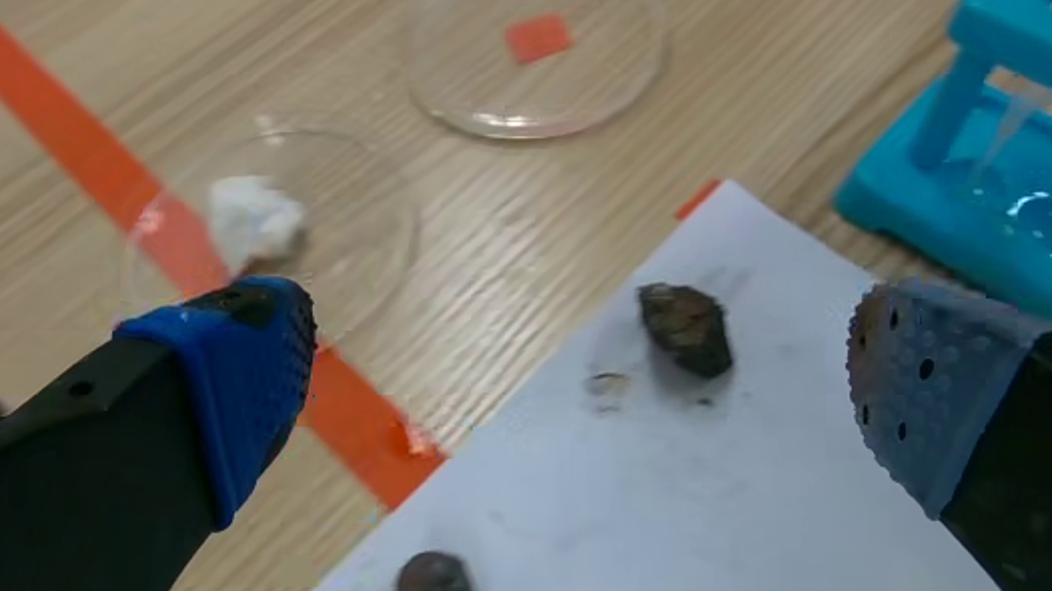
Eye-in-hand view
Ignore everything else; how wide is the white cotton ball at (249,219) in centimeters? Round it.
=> 3cm.
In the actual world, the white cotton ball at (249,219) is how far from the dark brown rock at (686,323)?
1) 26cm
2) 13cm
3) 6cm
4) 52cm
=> 2
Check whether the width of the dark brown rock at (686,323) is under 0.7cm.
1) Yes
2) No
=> 2
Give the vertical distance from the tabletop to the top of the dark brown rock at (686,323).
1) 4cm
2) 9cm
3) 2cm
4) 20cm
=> 3
